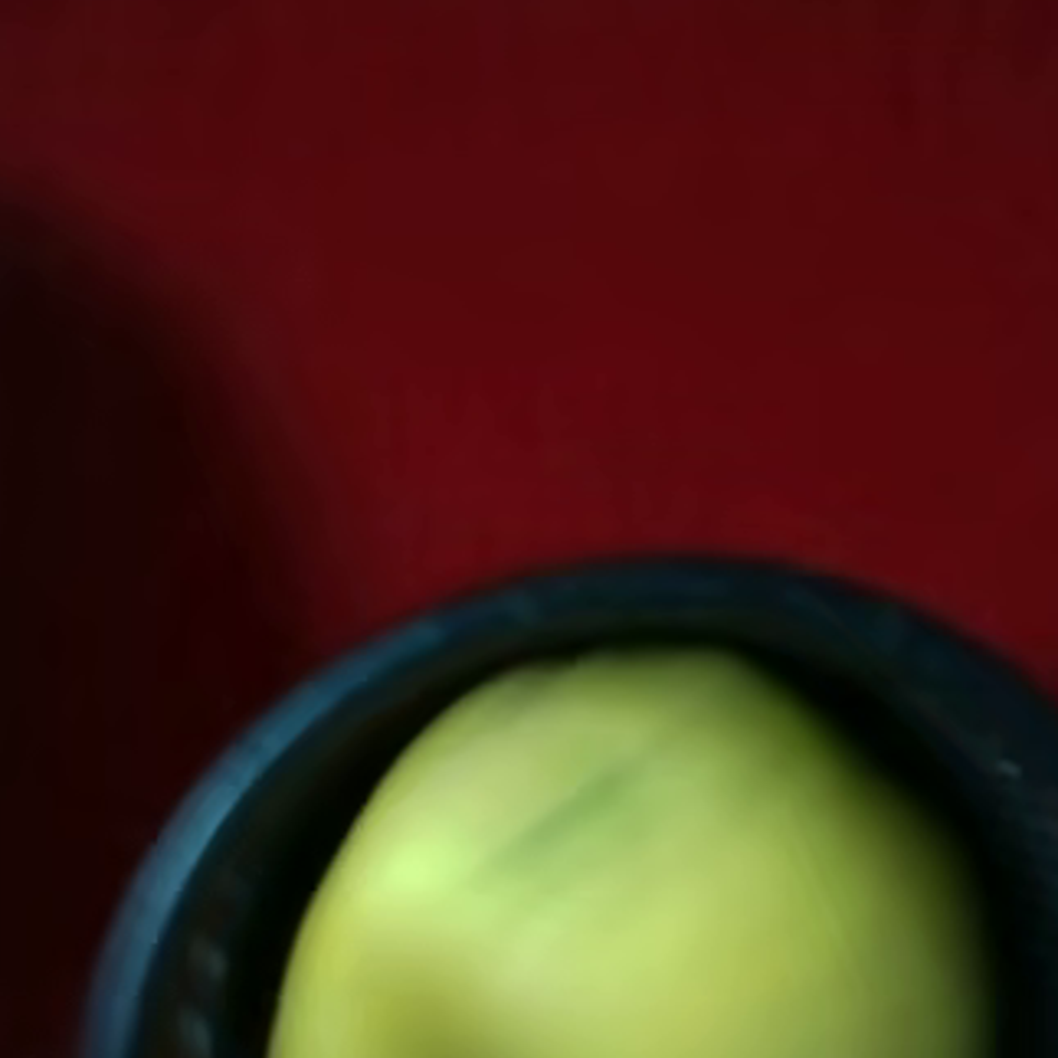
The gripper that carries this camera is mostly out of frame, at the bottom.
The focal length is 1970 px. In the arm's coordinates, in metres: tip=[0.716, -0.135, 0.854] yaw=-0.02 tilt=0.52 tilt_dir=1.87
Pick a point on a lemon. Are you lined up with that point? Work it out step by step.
Lemon: at (630, 1020)
Where the gripper would land: (701, 980)
Offset right in the picture ≈ -0.005 m
Offset up in the picture ≈ -0.003 m
Picture right, in the arm's axes = (cos(yaw), sin(yaw)) = (cos(-0.02), sin(-0.02)) = (1.000, -0.020)
Picture up, in the arm's axes = (-sin(yaw), cos(yaw)) = (0.020, 1.000)
Move = offset right × picture right + offset up × picture up = -0.005 × (1.000, -0.020) + (-0.003) × (0.020, 1.000) = (-0.005, -0.003) m
Goal = tip + move = (0.716, -0.135) + (-0.005, -0.003) = (0.711, -0.138) m
Distance to move = √((-0.005)² + (-0.003)²) = 0.006 m
Lined up (within 0.02 m)? 0.006 < 0.02, so yes
